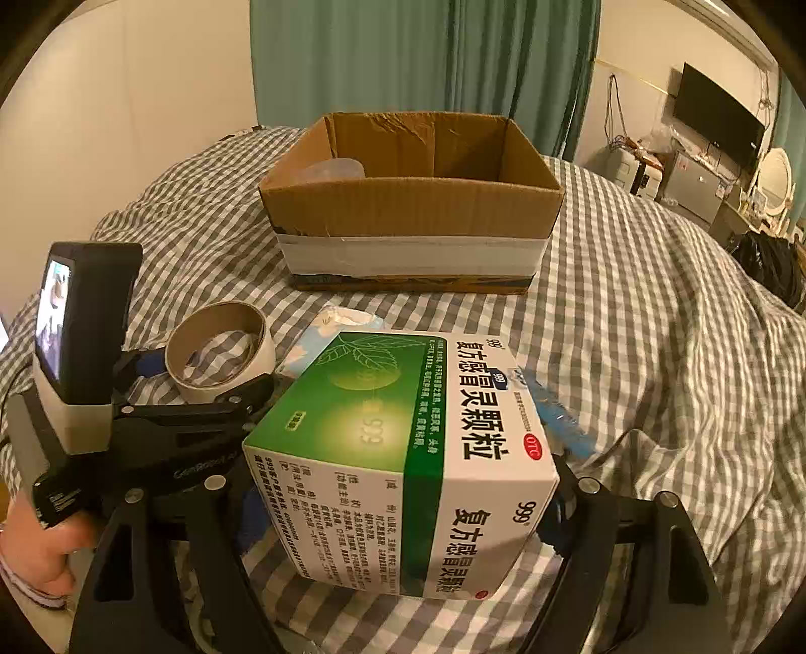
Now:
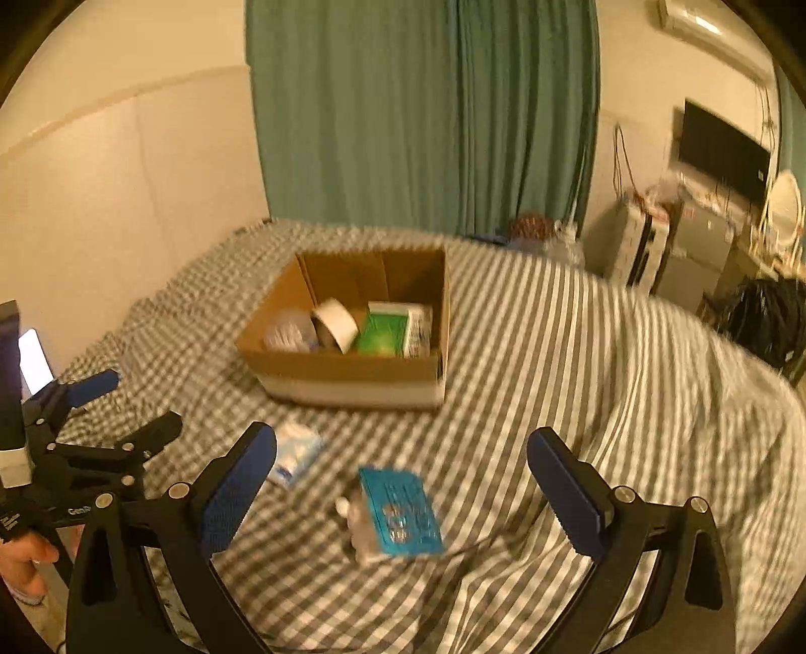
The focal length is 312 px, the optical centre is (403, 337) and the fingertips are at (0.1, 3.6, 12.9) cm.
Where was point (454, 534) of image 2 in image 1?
[594, 433]
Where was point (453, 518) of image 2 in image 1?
[588, 413]
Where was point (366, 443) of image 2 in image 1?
[450, 328]
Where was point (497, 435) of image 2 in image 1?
[599, 317]
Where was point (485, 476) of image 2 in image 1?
[603, 361]
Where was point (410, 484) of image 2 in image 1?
[528, 373]
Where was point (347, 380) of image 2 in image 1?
[424, 234]
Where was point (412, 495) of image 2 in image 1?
[534, 387]
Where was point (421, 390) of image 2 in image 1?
[524, 250]
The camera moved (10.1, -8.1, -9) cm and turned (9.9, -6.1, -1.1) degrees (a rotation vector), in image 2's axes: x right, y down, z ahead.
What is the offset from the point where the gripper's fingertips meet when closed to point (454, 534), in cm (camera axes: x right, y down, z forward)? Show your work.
Match in image 1: (594, 433)
Lens distortion: too large to triangulate
Estimated depth ~ 24.0 cm
Right of the camera ~ 4.7 cm
Down from the camera ~ 18.1 cm
Offset = (right, down, depth) - fingertips = (4.7, 18.1, 24.0) - (0.1, 3.6, 12.9) = (4.6, 14.5, 11.1) cm
Is that point where the fingertips would close? no
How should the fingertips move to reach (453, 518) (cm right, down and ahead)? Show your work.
Match in image 1: (588, 413)
Lens distortion: too large to triangulate
Estimated depth ~ 25.2 cm
Right of the camera ~ 4.7 cm
Down from the camera ~ 16.9 cm
Offset = (right, down, depth) - fingertips = (4.7, 16.9, 25.2) - (0.1, 3.6, 12.9) = (4.6, 13.3, 12.3) cm
Is that point where the fingertips would close? no
